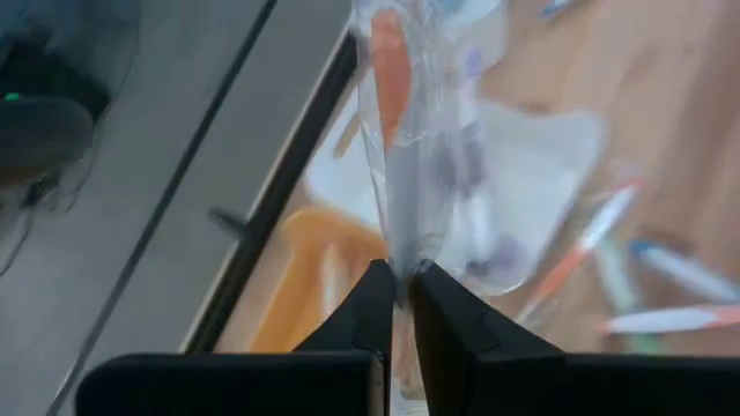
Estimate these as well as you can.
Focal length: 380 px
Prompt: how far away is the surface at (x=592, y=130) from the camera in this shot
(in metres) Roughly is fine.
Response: about 0.32 metres

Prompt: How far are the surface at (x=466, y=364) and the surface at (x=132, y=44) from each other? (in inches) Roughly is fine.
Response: about 120 inches

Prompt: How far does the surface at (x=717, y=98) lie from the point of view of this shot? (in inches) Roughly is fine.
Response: about 11 inches

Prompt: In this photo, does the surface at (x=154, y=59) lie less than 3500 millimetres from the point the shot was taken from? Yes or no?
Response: yes

